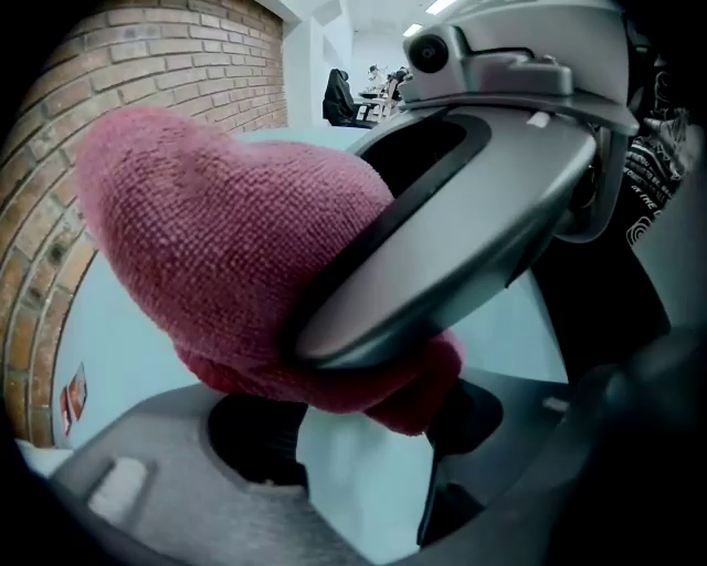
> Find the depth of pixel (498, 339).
Pixel (498, 339) sits about 12.0 centimetres away.
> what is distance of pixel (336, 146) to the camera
Somewhere near 30.5 centimetres.
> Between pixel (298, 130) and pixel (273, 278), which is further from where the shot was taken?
That's pixel (298, 130).
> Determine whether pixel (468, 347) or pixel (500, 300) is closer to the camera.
pixel (468, 347)
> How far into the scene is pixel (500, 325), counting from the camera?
I'd estimate 12.6 centimetres.
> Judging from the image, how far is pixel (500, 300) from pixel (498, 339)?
About 4.4 centimetres.
